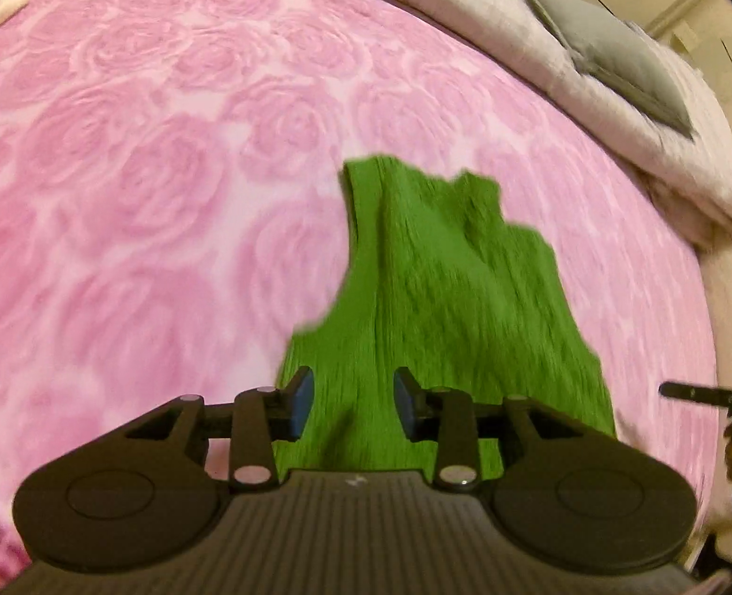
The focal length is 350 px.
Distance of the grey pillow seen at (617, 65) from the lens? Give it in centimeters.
Looks like 46 centimeters.
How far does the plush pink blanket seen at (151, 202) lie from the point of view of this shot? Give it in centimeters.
The depth is 21 centimeters.
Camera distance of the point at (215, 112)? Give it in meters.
About 0.25 meters.
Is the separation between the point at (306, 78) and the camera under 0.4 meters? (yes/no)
yes
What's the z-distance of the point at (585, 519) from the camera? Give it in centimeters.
It's roughly 4 centimeters from the lens.
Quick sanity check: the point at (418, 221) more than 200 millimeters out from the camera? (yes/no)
yes
